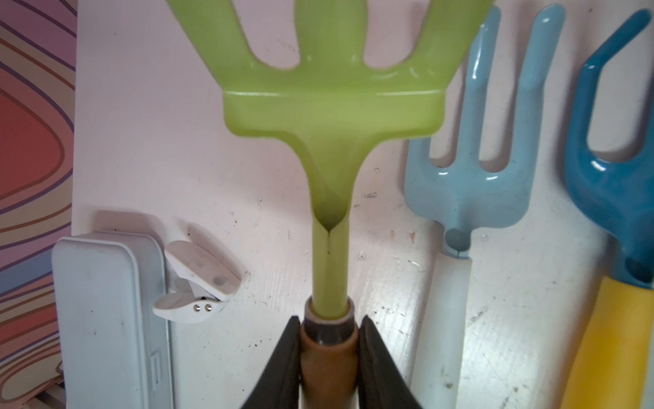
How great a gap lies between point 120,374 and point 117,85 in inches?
8.59

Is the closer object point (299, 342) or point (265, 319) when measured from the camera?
point (299, 342)

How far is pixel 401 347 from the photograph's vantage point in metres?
0.152

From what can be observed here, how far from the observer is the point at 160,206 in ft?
0.625

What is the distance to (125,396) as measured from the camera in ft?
0.588

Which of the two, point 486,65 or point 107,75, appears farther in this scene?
point 107,75

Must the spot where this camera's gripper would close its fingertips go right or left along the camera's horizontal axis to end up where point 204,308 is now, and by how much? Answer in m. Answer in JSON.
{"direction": "left", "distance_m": 0.087}

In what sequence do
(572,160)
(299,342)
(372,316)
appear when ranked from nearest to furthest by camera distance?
(299,342) → (572,160) → (372,316)

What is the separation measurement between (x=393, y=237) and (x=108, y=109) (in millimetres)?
254

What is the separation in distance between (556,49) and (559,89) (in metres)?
0.019

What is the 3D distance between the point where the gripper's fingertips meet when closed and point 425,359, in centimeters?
7.3

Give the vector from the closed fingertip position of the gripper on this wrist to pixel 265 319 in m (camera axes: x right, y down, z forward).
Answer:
(-0.048, 0.035, 0.080)

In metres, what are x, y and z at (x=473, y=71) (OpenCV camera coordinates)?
(0.079, -0.065, 0.123)

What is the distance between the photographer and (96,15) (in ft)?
0.621

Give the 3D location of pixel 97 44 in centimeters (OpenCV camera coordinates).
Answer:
(-19.4, -12.3, 19.2)

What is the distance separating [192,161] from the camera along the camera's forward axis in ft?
0.586

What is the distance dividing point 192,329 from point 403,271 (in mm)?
181

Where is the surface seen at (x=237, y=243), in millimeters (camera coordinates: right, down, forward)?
(-69, 30, 175)

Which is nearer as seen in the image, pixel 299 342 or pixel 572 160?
pixel 299 342

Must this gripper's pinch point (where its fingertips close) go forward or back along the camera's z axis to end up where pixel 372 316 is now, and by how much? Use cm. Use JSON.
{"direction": "forward", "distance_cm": 5.9}

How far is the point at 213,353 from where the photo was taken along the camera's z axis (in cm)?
19.1

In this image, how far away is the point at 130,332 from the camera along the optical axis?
172mm

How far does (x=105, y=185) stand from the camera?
0.668ft

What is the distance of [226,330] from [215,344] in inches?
0.69

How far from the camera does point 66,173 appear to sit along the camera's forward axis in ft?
0.852

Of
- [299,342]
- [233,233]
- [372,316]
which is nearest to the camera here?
[299,342]

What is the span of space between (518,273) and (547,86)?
0.097m
